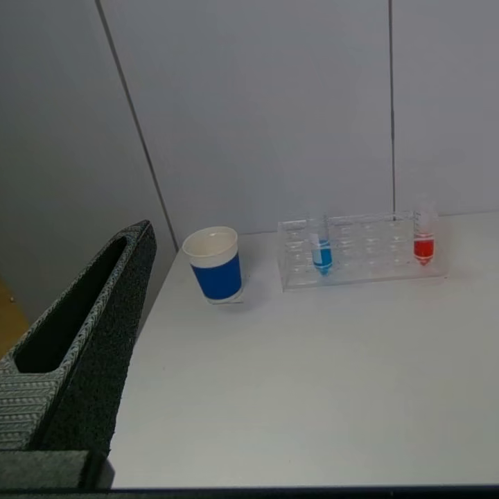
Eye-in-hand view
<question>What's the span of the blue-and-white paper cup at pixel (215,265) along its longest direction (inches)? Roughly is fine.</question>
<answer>4</answer>
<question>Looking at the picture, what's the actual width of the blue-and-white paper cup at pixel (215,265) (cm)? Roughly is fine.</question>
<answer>7</answer>
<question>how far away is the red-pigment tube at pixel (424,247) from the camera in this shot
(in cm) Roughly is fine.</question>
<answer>63</answer>
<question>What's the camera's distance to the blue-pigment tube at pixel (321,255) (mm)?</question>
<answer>663</answer>
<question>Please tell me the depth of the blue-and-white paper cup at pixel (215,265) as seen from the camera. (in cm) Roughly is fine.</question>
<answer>62</answer>
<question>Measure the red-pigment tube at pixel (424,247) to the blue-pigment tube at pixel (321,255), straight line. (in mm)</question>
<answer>148</answer>
